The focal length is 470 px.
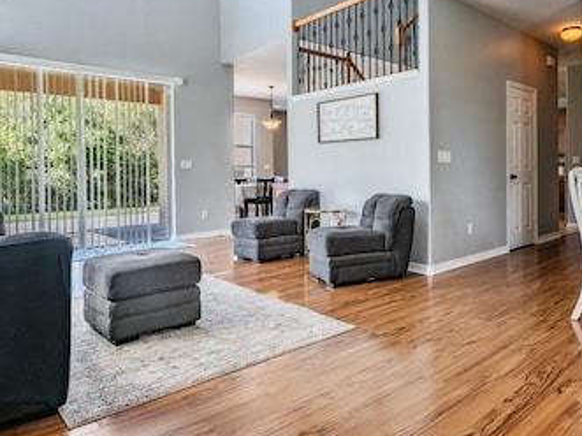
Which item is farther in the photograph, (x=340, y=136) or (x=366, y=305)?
(x=340, y=136)

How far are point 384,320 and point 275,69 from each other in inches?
245

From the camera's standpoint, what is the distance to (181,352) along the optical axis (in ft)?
9.38

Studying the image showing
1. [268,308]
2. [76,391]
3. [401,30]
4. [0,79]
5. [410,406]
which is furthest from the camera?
[0,79]

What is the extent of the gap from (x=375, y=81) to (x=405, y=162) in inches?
38.6

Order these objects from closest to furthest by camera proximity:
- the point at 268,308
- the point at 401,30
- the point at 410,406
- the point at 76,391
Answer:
the point at 410,406 < the point at 76,391 < the point at 268,308 < the point at 401,30

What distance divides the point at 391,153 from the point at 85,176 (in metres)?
4.12

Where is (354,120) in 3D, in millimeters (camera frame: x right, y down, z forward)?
(752, -1131, 5250)

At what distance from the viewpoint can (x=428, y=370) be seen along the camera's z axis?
94.7 inches

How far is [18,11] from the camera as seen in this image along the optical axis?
6.29 metres

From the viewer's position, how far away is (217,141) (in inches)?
310

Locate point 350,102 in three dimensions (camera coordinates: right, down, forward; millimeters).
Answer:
(715, -1340, 5270)

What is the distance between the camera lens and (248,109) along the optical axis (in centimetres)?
1196

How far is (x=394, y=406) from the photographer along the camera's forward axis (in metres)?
2.08

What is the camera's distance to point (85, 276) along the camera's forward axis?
11.1 ft

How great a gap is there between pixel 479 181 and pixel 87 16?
18.7ft

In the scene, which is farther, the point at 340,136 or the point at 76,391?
the point at 340,136

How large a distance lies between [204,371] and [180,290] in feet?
2.46

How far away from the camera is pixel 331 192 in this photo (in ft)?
18.9

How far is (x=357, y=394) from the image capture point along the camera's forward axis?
7.28 ft

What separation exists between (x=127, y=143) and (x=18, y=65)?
1.52m

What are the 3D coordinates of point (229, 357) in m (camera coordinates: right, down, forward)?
(-0.31, 0.75, 2.74)

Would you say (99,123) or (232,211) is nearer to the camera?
(99,123)
